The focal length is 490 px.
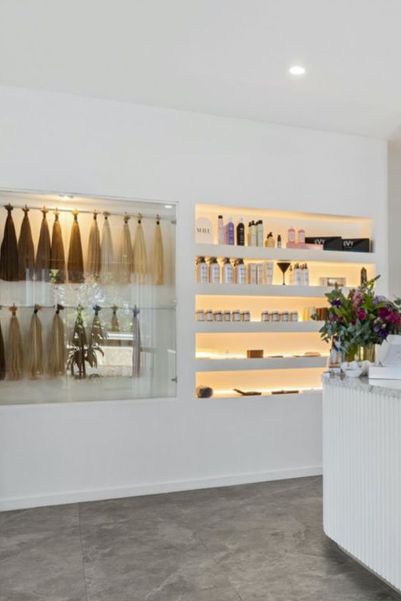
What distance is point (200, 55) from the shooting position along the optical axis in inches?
126

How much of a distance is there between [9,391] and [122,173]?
73.2 inches

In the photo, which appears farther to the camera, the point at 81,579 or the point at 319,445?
the point at 319,445

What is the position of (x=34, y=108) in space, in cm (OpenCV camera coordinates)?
(-122, -140, 359)

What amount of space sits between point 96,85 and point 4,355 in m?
2.06

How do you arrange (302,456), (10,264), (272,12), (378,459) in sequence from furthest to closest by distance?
(302,456), (10,264), (272,12), (378,459)

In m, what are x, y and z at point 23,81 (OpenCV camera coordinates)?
(-1.25, -1.54, 3.46)

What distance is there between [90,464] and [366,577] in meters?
2.01

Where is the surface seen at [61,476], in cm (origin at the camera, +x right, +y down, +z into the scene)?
(-103, 131, 347)

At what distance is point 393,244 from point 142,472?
11.1ft

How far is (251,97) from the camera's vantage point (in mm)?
3804

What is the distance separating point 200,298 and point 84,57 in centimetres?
196

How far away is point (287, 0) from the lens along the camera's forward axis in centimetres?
271

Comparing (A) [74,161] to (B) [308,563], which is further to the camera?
(A) [74,161]

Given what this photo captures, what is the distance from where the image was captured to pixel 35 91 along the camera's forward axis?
3597mm

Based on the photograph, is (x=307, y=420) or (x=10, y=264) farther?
(x=307, y=420)

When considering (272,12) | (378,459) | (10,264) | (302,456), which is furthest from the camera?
(302,456)

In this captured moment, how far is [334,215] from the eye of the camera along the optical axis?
179 inches

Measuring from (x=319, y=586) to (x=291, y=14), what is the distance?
301cm

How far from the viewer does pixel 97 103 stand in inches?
148

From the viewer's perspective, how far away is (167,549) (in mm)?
2711

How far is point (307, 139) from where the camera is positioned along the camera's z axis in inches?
175

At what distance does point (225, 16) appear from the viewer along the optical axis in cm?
281
